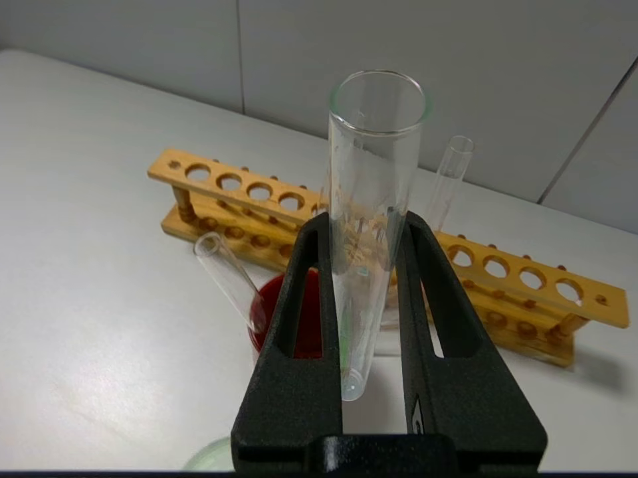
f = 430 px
The point at (440, 224) and the point at (629, 271): which one is nearer to the camera?
the point at (440, 224)

which one closer to camera, the rack located at (517, 291) or the point at (631, 338)?
the rack located at (517, 291)

Say the depth of the point at (551, 138).
~46.4 cm

Quick one: depth of the point at (203, 21)?
~51.5 cm

